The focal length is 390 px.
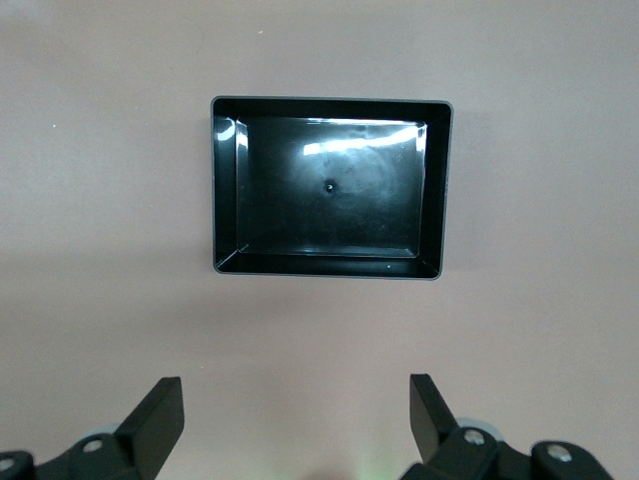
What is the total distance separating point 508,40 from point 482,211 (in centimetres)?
25.8

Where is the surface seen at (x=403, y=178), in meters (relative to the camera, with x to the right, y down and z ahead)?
(0.131, -0.101, 0.617)

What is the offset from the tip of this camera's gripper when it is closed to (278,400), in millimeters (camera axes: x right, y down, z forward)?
(-68, 225, 526)

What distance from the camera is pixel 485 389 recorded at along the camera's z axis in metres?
0.671

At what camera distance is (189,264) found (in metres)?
0.656

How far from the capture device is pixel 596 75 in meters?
0.577

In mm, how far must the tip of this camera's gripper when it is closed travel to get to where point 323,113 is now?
484

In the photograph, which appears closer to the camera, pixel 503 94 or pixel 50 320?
pixel 503 94

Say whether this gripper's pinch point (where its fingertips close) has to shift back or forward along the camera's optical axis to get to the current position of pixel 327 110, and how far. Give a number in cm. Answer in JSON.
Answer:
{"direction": "forward", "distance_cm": 39.6}

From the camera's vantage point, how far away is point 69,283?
0.669 metres

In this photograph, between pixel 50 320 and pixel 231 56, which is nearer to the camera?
pixel 231 56

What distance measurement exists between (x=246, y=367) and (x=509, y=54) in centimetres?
66.3

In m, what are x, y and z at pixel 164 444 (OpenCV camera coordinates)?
(-0.054, 0.070, 0.132)

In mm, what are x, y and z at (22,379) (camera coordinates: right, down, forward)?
(-550, 253, 703)

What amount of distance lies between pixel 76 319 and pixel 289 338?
380 mm

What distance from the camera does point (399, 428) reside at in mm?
690

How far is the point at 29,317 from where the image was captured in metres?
0.683

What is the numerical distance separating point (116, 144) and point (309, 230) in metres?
0.343

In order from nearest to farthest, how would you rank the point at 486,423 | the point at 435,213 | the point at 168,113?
the point at 435,213 < the point at 168,113 < the point at 486,423

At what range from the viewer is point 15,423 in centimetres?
71.9

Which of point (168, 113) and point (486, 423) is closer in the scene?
point (168, 113)

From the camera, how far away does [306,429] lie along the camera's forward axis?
697 millimetres

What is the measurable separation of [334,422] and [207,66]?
63.8 cm

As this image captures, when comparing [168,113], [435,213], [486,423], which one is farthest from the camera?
[486,423]

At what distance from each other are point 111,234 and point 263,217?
0.262 metres

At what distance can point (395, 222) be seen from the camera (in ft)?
2.067

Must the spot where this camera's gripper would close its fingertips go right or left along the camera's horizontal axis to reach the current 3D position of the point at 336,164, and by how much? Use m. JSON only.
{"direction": "right", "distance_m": 0.035}
